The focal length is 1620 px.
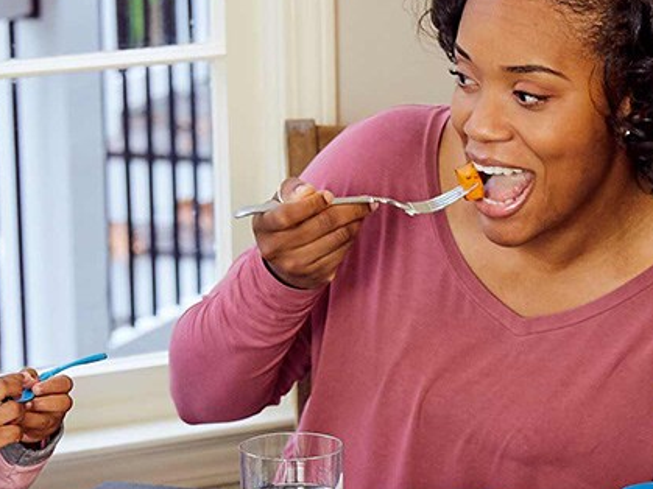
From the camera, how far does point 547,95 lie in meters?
1.67

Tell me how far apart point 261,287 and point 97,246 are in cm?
98

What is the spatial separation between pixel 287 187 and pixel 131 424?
967 mm

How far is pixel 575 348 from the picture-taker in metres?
1.73

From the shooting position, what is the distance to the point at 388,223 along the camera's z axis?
1.86 m

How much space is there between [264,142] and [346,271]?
76cm

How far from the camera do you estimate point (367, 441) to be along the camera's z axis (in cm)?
181

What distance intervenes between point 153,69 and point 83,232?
0.30 metres

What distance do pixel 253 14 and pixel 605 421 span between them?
109cm

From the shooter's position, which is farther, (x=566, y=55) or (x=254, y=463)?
(x=566, y=55)

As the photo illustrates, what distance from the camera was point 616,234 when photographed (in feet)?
5.93

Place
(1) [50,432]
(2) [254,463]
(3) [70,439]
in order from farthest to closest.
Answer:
(3) [70,439] → (1) [50,432] → (2) [254,463]

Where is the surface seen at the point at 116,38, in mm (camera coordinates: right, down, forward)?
(-336, -330, 2572)

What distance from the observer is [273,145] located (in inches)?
101

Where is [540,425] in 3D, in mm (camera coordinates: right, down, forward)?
(223, 191, 1722)

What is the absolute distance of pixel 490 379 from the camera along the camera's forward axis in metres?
1.75

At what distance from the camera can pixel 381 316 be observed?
72.1 inches

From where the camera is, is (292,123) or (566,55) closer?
(566,55)

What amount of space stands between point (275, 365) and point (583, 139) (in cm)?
43

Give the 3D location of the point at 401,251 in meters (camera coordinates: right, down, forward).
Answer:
(0.08, 0.01, 1.85)

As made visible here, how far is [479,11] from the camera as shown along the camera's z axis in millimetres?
1714

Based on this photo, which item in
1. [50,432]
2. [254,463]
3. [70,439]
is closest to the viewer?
[254,463]

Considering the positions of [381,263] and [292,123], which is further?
[292,123]
